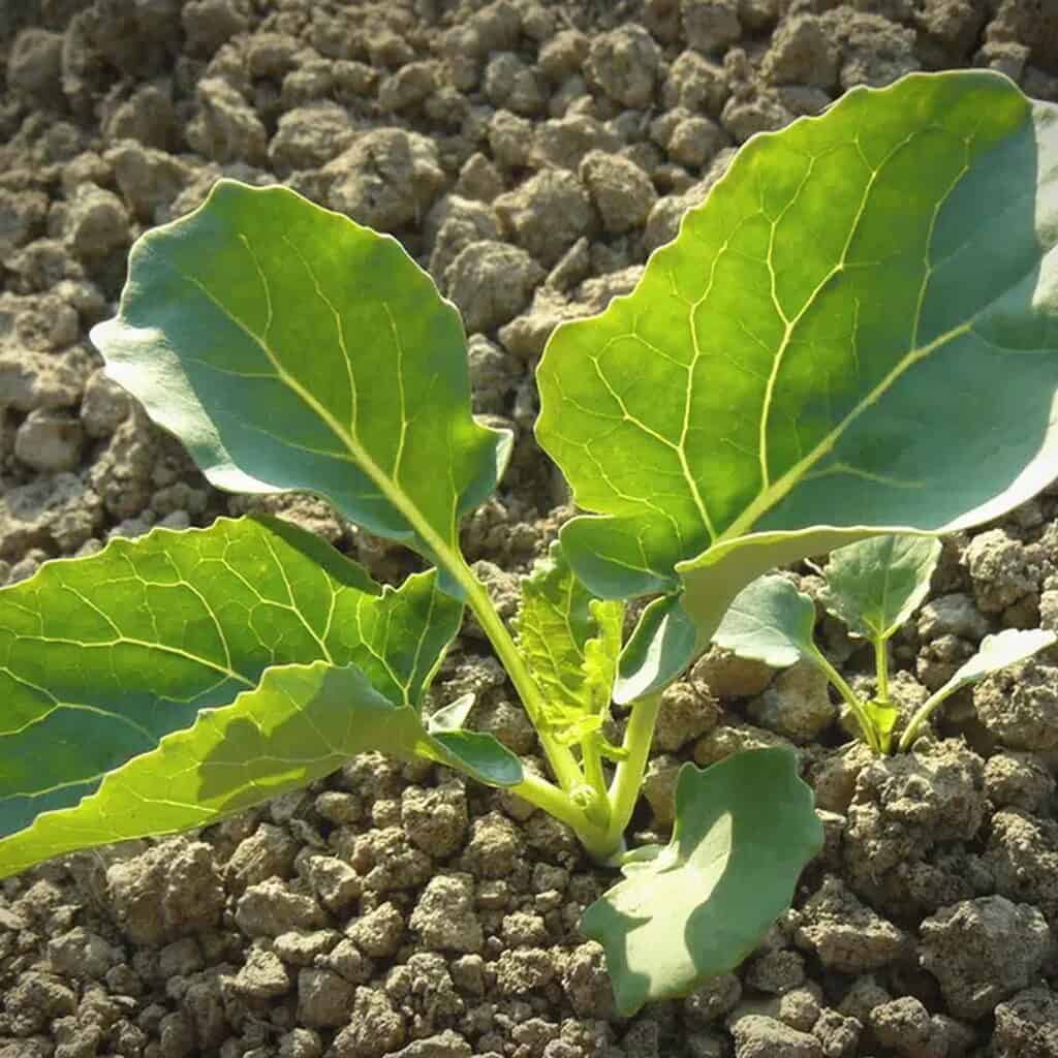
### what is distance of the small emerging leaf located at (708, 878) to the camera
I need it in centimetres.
37.6

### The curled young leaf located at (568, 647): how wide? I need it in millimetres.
18

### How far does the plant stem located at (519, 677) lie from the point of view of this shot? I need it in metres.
0.407

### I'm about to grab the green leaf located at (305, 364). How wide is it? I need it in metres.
0.053

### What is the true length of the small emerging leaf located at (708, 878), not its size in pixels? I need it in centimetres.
5.0

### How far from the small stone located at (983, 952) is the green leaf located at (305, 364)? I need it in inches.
6.1

